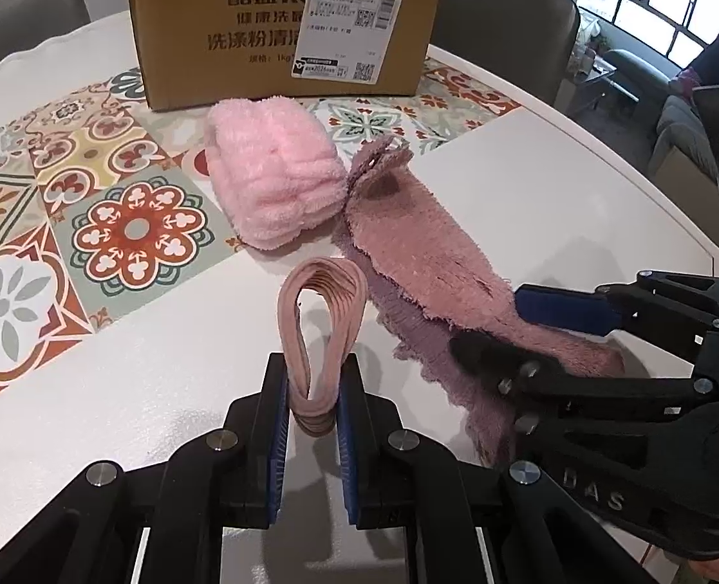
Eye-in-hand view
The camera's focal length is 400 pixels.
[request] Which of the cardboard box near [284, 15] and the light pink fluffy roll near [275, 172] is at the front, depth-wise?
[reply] light pink fluffy roll
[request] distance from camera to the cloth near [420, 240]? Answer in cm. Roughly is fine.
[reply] 20
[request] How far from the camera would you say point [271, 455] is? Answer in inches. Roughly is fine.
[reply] 3
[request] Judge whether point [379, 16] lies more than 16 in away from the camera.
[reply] No.
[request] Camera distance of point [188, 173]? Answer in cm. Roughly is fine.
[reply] 22
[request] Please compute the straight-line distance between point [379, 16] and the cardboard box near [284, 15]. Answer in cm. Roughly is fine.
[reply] 7
